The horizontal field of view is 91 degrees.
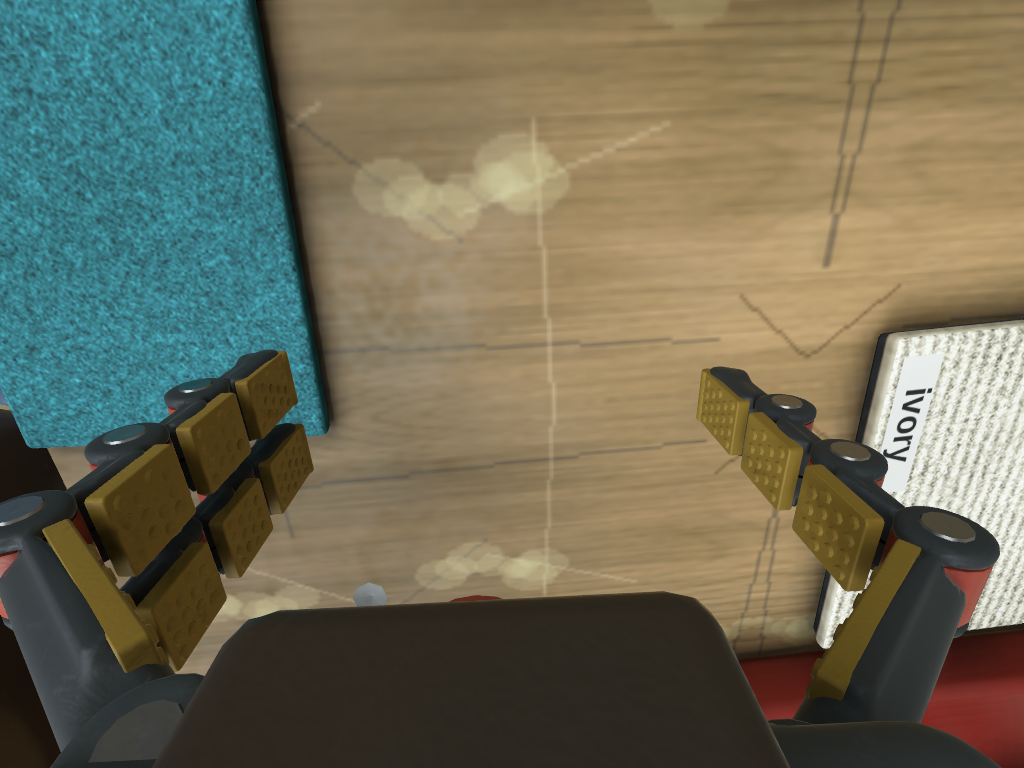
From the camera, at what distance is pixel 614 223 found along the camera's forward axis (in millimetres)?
211

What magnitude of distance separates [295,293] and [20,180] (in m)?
0.098

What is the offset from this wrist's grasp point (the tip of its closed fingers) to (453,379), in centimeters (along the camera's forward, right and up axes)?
(6.4, -2.3, 0.8)

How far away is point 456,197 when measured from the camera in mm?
202

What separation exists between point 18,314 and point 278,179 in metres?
0.119

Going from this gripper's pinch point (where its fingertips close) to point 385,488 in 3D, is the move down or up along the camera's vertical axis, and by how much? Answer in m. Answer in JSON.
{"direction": "down", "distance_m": 0.047}

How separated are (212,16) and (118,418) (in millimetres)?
163

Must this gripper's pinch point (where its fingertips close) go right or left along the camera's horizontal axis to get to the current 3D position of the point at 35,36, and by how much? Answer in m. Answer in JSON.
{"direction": "left", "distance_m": 0.151}

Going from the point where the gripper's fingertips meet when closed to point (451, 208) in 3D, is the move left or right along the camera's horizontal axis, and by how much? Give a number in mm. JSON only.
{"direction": "left", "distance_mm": 21}

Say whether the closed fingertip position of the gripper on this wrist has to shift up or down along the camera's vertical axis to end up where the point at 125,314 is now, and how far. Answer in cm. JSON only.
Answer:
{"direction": "up", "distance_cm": 3.4}

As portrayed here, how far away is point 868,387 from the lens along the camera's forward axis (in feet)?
0.819

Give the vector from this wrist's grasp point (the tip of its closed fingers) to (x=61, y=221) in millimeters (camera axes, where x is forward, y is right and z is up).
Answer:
(17, -163, 66)

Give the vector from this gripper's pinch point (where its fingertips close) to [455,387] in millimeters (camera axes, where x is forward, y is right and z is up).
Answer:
(66, -23, 4)

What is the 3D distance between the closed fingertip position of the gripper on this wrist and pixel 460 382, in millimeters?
69

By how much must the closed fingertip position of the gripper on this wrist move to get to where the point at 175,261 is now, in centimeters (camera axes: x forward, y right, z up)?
(2.6, -12.6, 5.3)

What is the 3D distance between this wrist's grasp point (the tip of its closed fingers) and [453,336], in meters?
0.066

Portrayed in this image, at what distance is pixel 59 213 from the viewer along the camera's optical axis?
0.606 feet

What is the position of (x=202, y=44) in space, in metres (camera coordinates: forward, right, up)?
(0.168, -0.103, 0.113)

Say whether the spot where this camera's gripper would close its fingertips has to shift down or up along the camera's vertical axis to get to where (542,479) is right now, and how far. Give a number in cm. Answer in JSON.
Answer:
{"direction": "down", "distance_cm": 4.3}

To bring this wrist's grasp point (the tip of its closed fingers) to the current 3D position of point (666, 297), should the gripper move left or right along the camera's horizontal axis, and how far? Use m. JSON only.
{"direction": "right", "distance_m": 0.073}
